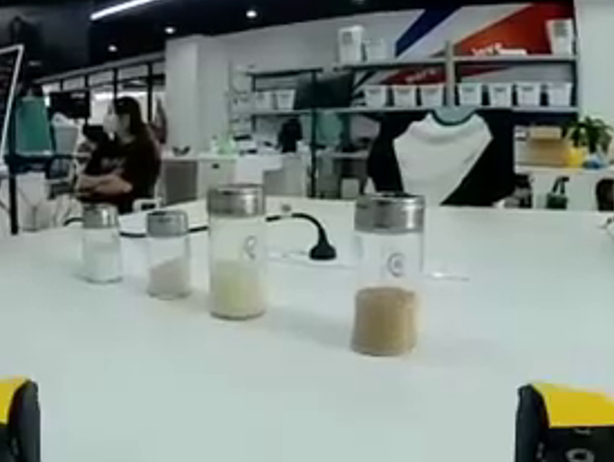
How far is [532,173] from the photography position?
8.802 ft

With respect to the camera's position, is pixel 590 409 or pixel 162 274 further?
pixel 162 274

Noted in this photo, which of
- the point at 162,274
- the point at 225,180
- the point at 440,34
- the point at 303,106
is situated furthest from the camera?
the point at 440,34

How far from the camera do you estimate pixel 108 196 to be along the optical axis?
2.435 m

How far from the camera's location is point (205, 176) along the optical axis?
12.104ft

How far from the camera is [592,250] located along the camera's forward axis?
655 millimetres

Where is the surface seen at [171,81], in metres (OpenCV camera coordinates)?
(-1.657, -1.811, 5.424)

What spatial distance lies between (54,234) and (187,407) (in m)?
0.641

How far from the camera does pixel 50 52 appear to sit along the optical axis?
1779 millimetres

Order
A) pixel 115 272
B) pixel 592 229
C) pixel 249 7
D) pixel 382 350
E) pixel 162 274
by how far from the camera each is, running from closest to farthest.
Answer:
pixel 382 350 < pixel 162 274 < pixel 115 272 < pixel 592 229 < pixel 249 7

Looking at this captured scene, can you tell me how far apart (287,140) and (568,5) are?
3.702 meters

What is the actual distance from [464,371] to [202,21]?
19.134 ft

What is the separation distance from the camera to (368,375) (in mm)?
330

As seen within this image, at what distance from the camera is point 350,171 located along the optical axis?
5.395 metres

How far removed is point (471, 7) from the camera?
184.70 inches

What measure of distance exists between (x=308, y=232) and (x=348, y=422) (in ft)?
1.917

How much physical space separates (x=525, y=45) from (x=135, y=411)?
17.351 feet

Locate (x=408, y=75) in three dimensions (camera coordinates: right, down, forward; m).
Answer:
(1.183, -1.751, 5.107)

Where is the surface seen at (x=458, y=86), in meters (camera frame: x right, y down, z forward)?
(1.660, -1.528, 4.779)

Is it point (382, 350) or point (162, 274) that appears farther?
point (162, 274)

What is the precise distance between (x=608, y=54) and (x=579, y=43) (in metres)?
0.344

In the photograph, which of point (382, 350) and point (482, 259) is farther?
point (482, 259)

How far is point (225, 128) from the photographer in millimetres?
5828
